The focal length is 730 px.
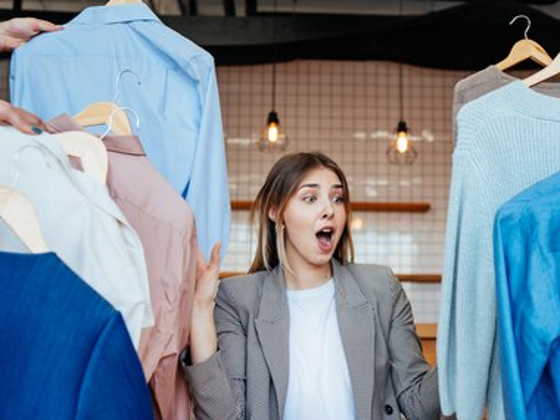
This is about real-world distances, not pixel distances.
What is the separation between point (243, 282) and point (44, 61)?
945 mm

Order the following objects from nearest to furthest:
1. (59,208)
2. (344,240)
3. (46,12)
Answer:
1. (59,208)
2. (344,240)
3. (46,12)

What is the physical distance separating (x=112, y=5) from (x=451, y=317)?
1597 millimetres

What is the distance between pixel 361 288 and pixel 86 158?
3.13 ft

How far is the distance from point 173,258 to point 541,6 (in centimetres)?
582

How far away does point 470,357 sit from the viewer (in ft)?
4.93

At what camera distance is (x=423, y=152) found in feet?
24.9

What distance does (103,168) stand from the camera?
172 cm

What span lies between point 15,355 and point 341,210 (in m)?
1.30

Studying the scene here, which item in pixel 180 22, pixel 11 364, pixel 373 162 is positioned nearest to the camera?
pixel 11 364

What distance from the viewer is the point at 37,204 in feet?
5.00

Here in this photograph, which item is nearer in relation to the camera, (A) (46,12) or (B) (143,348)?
(B) (143,348)

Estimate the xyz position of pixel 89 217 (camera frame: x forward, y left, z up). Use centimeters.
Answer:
(151, 38, -2)

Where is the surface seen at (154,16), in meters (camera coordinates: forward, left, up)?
(2.49, 0.41, 0.64)

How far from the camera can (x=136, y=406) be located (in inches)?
51.0

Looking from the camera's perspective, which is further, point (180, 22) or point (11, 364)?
point (180, 22)

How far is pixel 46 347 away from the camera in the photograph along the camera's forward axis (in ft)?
4.15

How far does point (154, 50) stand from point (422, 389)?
140 centimetres

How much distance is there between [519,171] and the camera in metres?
1.62

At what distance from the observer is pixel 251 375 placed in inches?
81.6

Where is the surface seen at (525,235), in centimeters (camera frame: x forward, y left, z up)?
(138, -48, -5)

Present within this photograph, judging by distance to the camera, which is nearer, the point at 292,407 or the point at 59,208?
the point at 59,208

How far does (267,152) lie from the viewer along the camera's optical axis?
773cm
